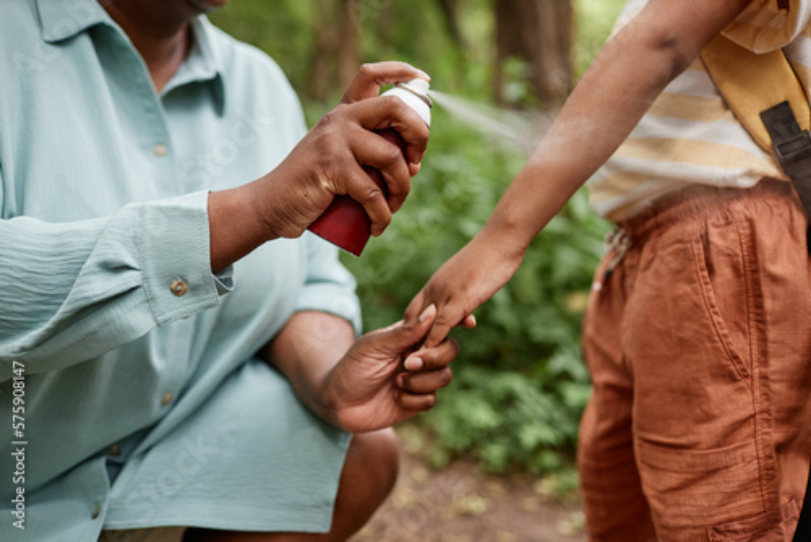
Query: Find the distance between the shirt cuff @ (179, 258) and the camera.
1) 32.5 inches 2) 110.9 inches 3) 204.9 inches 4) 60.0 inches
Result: 1
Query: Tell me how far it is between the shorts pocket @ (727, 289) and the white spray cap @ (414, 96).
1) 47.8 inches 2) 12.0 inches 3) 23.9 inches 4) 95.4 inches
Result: 2
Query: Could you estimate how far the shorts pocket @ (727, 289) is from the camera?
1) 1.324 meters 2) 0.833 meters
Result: 2
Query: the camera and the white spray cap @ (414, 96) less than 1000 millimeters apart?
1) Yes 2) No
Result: 1
